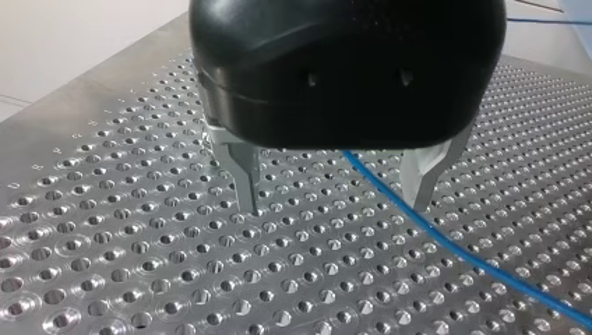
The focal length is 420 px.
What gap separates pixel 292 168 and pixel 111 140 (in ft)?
0.41

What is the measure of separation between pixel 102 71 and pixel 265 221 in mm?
224

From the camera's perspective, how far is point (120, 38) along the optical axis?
1273 millimetres

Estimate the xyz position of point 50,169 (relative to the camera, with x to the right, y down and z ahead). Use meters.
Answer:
(-0.150, -0.007, 0.256)

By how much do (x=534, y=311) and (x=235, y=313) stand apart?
168 millimetres

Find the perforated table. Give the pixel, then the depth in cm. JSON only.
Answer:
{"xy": [140, 231], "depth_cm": 23.1}

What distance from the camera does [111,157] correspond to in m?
0.28

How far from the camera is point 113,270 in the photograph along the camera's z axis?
0.678 feet

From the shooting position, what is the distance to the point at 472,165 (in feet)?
1.20

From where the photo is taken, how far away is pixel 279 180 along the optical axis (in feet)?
0.96

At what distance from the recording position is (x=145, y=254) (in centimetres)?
21.8

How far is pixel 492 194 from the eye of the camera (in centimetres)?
33.6

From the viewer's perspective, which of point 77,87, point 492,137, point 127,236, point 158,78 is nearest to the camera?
point 127,236

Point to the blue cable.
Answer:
(447, 244)

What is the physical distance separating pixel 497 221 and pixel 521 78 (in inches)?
15.31

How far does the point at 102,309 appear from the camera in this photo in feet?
0.62

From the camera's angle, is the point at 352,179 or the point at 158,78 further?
the point at 158,78

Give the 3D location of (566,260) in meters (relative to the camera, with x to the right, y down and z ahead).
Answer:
(0.178, 0.053, 0.285)

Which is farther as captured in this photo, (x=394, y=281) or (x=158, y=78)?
(x=158, y=78)
